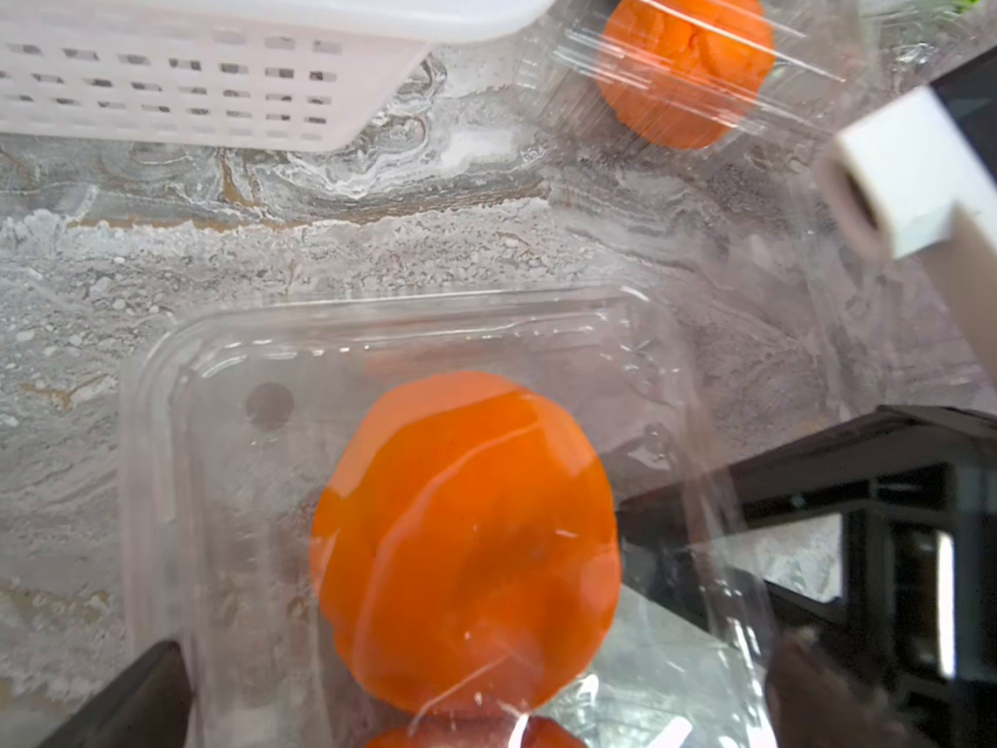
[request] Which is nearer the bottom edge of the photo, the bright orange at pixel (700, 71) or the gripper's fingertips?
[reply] The gripper's fingertips.
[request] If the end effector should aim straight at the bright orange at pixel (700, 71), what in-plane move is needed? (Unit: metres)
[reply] Right: 0.079 metres, then up: 0.070 metres.
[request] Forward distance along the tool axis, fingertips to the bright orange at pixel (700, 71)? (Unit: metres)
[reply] About 0.168 metres.
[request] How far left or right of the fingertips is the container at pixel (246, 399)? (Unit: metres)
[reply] Left: 0.072 metres.
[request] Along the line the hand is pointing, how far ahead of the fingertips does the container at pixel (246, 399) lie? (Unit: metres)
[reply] About 0.090 metres.
